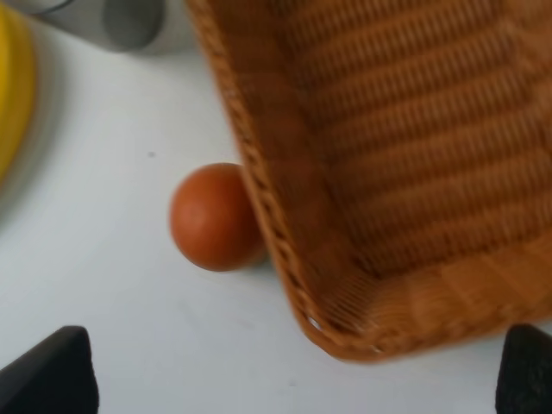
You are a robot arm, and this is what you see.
TCP lateral offset to the basket at (x=392, y=120) - 69 mm right
camera depth of the basket at (x=392, y=120) - 323 mm
